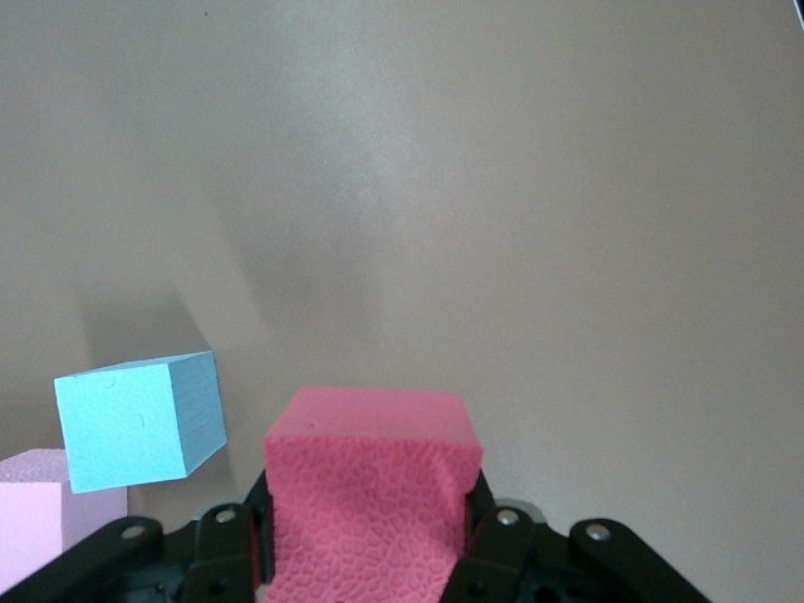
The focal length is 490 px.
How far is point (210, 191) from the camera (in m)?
0.301
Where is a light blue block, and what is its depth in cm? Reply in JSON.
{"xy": [143, 420], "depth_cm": 24.6}
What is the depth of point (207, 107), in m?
0.299
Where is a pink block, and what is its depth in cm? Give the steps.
Location: (372, 470)
Endpoints: (273, 495), (464, 495)
Size in pixels = 464 - 273 = 191 px
Physical size ≈ 5.0 cm
Depth = focal length * physical size / size in pixels = 490 * 5.0 / 191 = 12.8 cm
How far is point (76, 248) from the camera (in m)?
0.301
